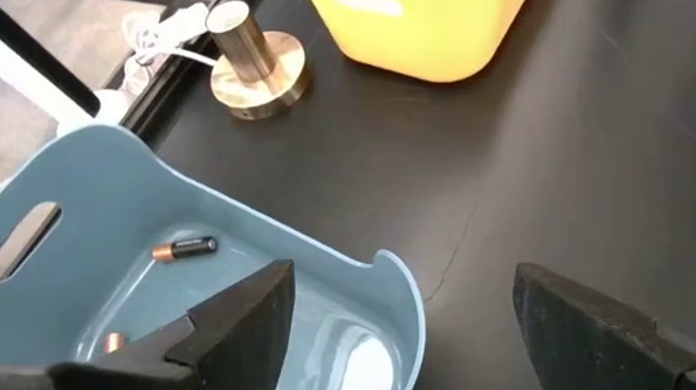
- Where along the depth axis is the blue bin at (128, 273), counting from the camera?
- About 0.377 m.
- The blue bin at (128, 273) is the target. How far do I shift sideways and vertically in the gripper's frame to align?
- The gripper should go 0.213 m left and 0.125 m down.
